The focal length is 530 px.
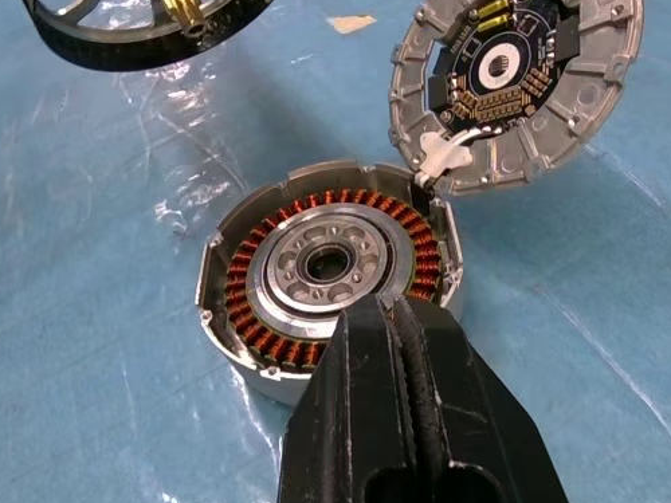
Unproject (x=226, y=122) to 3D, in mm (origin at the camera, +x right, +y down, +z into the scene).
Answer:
(-63, -74, 308)

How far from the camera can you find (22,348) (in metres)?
0.227

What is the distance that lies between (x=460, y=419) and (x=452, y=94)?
0.506 feet

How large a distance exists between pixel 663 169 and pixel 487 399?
0.204 m

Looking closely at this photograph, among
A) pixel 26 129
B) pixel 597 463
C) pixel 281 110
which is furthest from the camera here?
pixel 26 129

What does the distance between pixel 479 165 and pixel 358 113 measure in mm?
124

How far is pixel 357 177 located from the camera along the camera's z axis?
0.690ft

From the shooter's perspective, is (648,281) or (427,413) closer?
(427,413)

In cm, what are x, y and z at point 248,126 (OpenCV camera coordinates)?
(-4.9, -7.0, 30.1)

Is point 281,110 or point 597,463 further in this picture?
point 281,110

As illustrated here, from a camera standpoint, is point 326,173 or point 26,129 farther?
point 26,129

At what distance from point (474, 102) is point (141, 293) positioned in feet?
0.524

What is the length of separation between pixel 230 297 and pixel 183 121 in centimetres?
16.9

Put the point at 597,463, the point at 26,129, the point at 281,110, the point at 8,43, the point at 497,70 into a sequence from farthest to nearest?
the point at 8,43 → the point at 26,129 → the point at 281,110 → the point at 497,70 → the point at 597,463

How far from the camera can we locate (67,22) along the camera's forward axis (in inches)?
6.42

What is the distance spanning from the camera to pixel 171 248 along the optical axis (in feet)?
0.819

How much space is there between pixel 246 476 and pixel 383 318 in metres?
0.116

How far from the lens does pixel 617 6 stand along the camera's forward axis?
0.509ft

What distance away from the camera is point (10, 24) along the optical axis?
18.70 inches

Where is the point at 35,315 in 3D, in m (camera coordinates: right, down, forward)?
(-0.137, 0.030, 0.238)

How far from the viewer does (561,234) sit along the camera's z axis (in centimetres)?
21.3

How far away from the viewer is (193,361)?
208mm

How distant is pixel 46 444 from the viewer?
19.6cm
